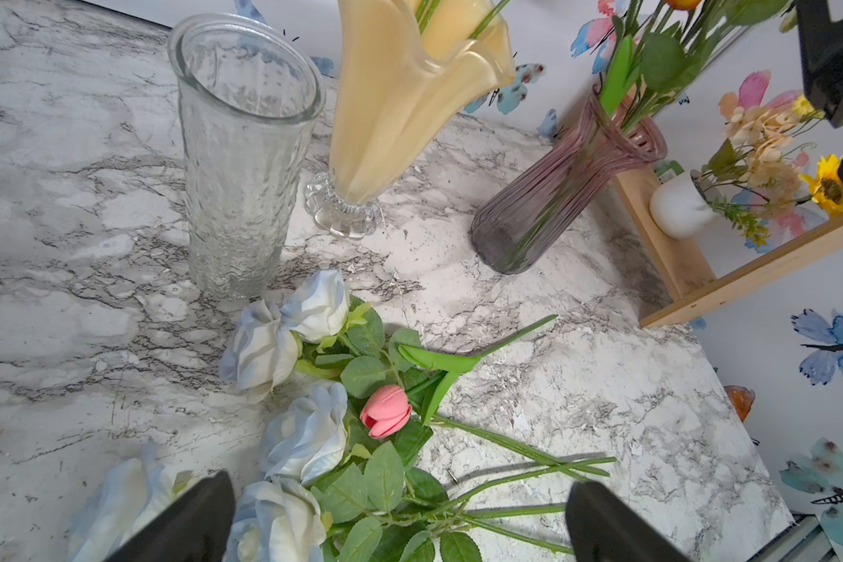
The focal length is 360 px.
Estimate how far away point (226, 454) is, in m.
0.28
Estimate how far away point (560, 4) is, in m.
0.54
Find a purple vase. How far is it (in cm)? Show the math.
Position in the image: (521, 221)
Opposite edges: (475, 249), (620, 130)
Span in pixels = √((620 - 475)² + (249 - 130)²) = 188 px
Actual span ≈ 19.7 cm
Distance from the camera = focal length · actual span / span in pixels = 360 · 19.7 / 188 = 37.7 cm
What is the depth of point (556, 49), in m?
0.60
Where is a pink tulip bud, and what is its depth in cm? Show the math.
Position in the image: (388, 410)
Opposite edges: (363, 423), (407, 399)
Span in pixels = √((407 - 363)² + (423 - 399)²) = 50 px
Actual span ≈ 3.8 cm
Distance from the camera = focal length · actual span / span in pixels = 360 · 3.8 / 50 = 27.4 cm
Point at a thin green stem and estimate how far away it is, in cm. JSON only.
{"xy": [474, 521], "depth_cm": 32.5}
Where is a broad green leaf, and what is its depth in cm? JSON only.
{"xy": [384, 470], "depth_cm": 26.6}
